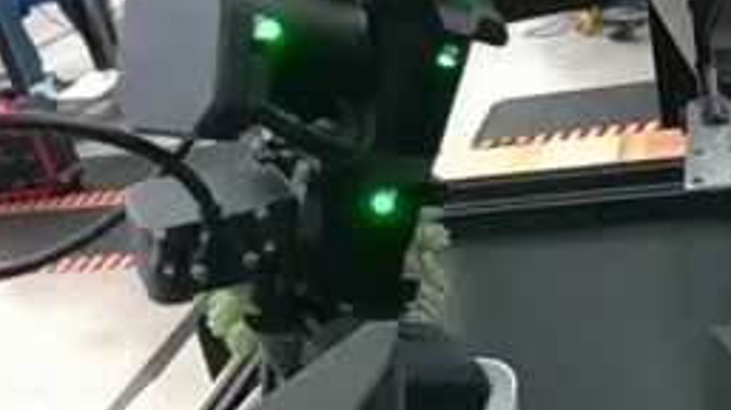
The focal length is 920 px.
Q: distance between the spot at pixel (x=78, y=220) and the spot at pixel (x=496, y=24)? In meters, please. A rough figure will do. Use a full sentence.
A straight line from the spot at pixel (x=78, y=220) to the spot at pixel (x=496, y=24) would be 3.1 metres long.

What depth would a depth sensor at the camera report for the spot at pixel (x=180, y=291)? In meters, please. A rough figure will do. Use a full sentence.
In this image, the depth of the spot at pixel (x=180, y=291) is roughly 0.3 metres.

Kindly provide the distance between the spot at pixel (x=564, y=112) and the spot at pixel (x=675, y=394). In meters, please. A rough figure will do. Use a full sentence.
The vector from the spot at pixel (x=564, y=112) to the spot at pixel (x=675, y=394) has a length of 2.6 metres.

How far away does the spot at pixel (x=66, y=183) sit from the point where this was shot? In meters, please. A rough figure will do. Use a full sentence.
The estimated depth of the spot at pixel (x=66, y=183) from the camera is 3.6 metres.

I'd like the distance from the camera to the spot at pixel (x=78, y=220). In meters, please. A rough figure will do. Use a full sentence.
From where the picture was taken, the spot at pixel (x=78, y=220) is about 3.3 metres away.

Tell me the distance between the spot at pixel (x=44, y=183) and the spot at pixel (x=180, y=291). In meters, please. A rough figure will do. Use a full sentence.
From the spot at pixel (x=44, y=183) to the spot at pixel (x=180, y=291) it is 3.4 metres.

